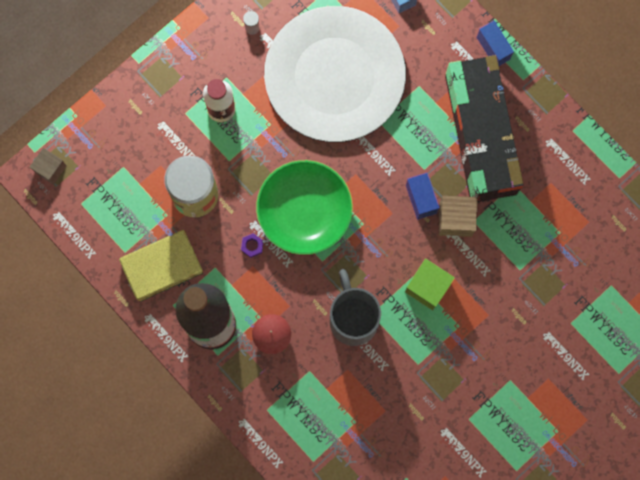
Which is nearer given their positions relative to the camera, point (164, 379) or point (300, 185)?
point (300, 185)

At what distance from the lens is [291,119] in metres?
2.104

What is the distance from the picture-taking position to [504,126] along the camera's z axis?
2.047 m

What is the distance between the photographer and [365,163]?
210.9 centimetres

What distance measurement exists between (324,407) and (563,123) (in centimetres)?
59.2

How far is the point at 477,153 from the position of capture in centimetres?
203.9

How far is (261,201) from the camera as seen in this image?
2.067m

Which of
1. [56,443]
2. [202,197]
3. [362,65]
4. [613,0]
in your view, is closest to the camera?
[202,197]

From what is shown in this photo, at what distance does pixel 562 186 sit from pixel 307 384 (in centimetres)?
51.1

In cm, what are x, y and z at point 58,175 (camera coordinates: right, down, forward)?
(-41.3, -10.2, 209.6)

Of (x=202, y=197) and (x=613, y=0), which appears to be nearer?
(x=202, y=197)

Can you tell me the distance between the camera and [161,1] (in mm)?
3074

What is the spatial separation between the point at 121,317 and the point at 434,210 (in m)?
0.514

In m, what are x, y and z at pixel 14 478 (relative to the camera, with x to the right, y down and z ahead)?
(-0.661, 0.516, 2.873)

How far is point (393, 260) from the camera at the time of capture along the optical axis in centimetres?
208.0

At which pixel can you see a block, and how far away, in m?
[422,196], 2.051 m

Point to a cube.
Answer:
(429, 284)

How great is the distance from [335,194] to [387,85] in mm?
197

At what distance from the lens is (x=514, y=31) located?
306.4cm
